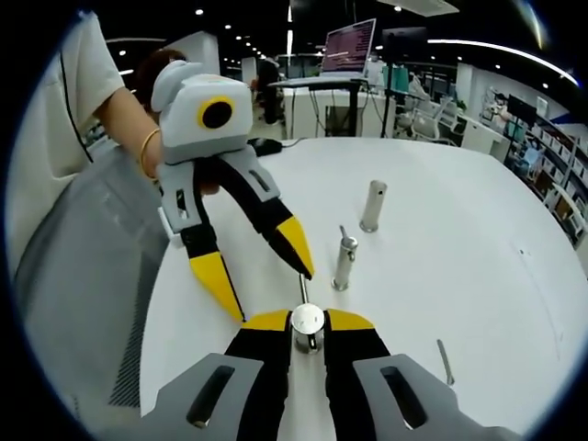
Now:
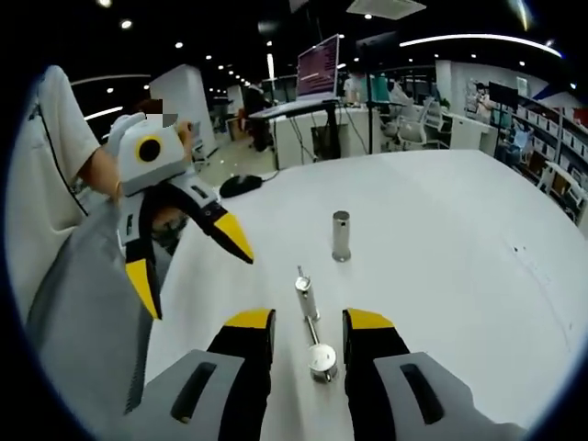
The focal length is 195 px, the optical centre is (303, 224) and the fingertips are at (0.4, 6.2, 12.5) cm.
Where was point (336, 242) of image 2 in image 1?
[368, 211]
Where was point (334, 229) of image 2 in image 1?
[370, 197]
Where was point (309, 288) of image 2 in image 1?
[356, 248]
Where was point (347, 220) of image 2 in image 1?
[384, 190]
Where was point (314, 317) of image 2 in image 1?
[345, 284]
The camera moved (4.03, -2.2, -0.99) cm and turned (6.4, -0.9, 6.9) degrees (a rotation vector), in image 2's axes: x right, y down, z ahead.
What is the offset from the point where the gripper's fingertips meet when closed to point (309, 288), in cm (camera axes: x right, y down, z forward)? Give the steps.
Match in image 1: (356, 248)
Lens distortion: small
Without the rotation = (356, 248) rotated by (-6.4, 0.9, -6.9) degrees = (364, 264)
Parallax in x = 364 - 309 = 55 px
Pixels from centre = 364 - 303 = 61 px
Depth = (focal length × move right - pixels from centre × move ahead) / parallax = (195 × 4.03 - 61 × (-0.99)) / 55 = (785.85 - (-60.39)) / 55 = 846.24 / 55 = 15.4 cm
Right of the camera = (x - centre x) × depth / focal length = (309 - 303) × 15.4 / 195 = 0.5 cm
Down from the camera = (y - centre y) × depth / focal length = (288 - 224) × 15.4 / 195 = 5.1 cm
Offset = (right, down, depth) - fingertips = (0.5, 5.1, 15.4) - (0.4, 6.2, 12.5) = (0.1, -1.1, 2.9) cm
Is that point where the fingertips would close? no
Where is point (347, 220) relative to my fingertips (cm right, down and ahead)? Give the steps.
Match in image 1: (384, 190)
Lens distortion: too large to triangulate
Estimated depth ≈ 21.3 cm
Right of the camera = (x - centre x) × depth / focal length = (347 - 303) × 21.3 / 195 = 4.8 cm
Down from the camera = (y - centre y) × depth / focal length = (220 - 224) × 21.3 / 195 = -0.4 cm
Offset = (right, down, depth) - fingertips = (4.8, -0.4, 21.3) - (0.4, 6.2, 12.5) = (4.4, -6.6, 8.8) cm
Is that point where the fingertips would close? no
